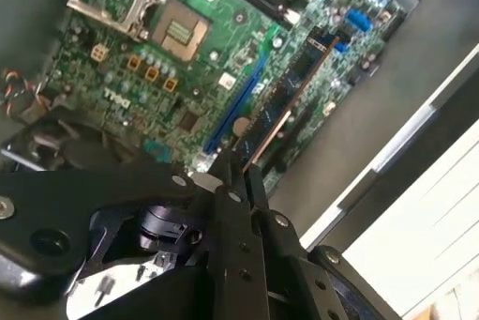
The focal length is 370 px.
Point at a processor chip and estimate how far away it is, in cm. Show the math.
Location: (181, 30)
Edges: (159, 18), (201, 42)
Size in the image = √((201 - 159)² + (42 - 18)²) = 48 px
Actual size ≈ 4.0 cm
Depth = focal length × actual size / size in the image = 370 × 4.0 / 48 = 30.8 cm
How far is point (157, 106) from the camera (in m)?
0.359
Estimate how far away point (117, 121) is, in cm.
36.7
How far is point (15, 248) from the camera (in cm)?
6.5
